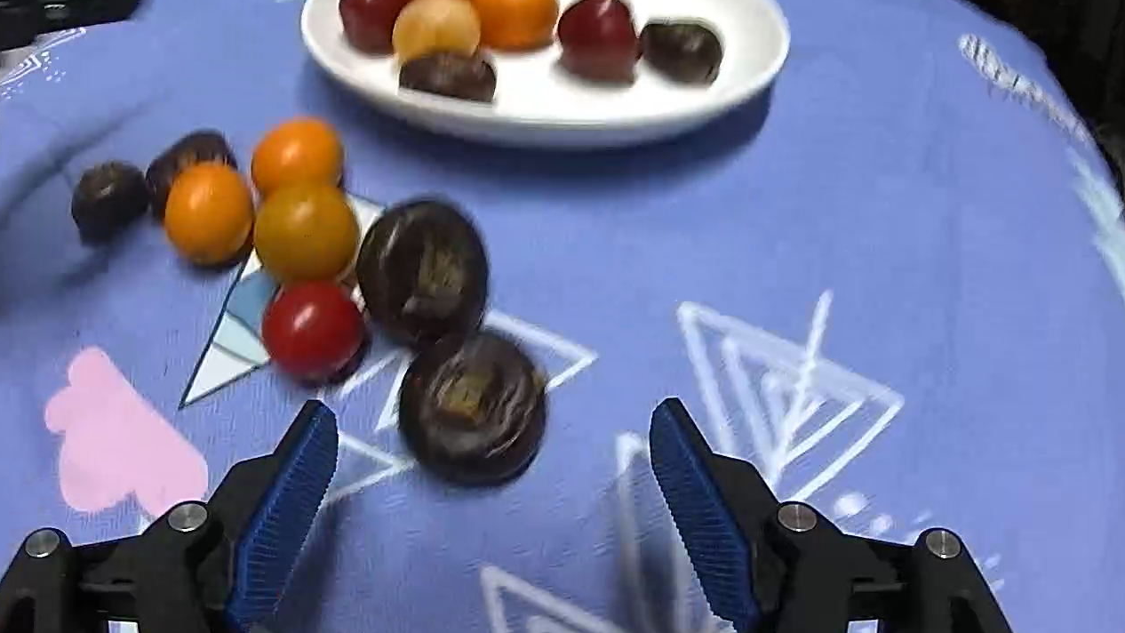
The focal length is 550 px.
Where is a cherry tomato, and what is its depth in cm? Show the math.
Location: (312, 329)
Opposite edges: (290, 284), (335, 375)
Size in the image = sqrt((335 - 290)^2 + (375 - 284)^2) = 102 px
Actual size: about 3.0 cm
Depth = focal length * actual size / size in the image = 550 * 3.0 / 102 = 16.2 cm
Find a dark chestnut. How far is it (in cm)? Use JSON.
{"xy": [687, 52], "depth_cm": 23.1}
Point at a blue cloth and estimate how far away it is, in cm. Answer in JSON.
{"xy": [914, 225], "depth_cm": 19.1}
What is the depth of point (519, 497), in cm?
13.7
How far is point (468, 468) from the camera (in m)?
0.130
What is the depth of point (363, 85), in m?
0.198
